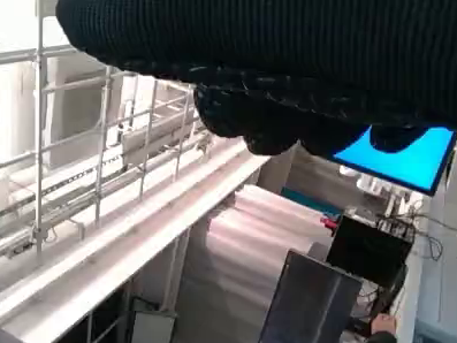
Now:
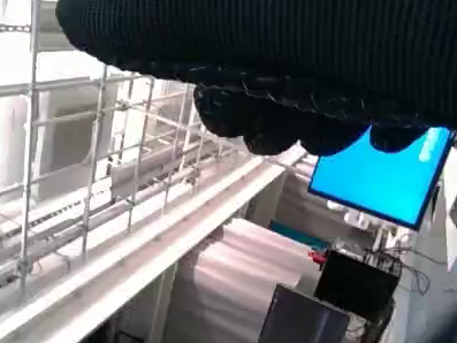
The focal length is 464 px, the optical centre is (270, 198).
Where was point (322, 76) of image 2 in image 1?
on the gripper
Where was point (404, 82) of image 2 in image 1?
on the gripper
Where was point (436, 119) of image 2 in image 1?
on the gripper
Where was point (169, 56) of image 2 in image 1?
on the gripper
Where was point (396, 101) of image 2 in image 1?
on the gripper
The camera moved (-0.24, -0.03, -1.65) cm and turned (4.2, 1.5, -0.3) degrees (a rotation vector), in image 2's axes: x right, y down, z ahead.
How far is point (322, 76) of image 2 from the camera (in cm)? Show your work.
In image 1: it moves with the camera, so can't triangulate
Depth by eye ≈ 6.4 cm
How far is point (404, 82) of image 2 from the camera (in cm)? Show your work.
In image 1: it moves with the camera, so can't triangulate
Depth by eye ≈ 6.0 cm
